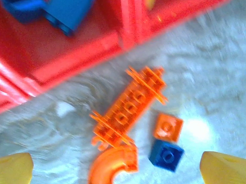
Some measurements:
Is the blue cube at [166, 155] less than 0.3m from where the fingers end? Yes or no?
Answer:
Yes.
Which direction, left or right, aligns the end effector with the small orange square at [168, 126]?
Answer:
right
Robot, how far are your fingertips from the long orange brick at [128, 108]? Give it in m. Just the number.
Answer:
0.105
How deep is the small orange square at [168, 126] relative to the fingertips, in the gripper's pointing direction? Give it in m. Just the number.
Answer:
0.110
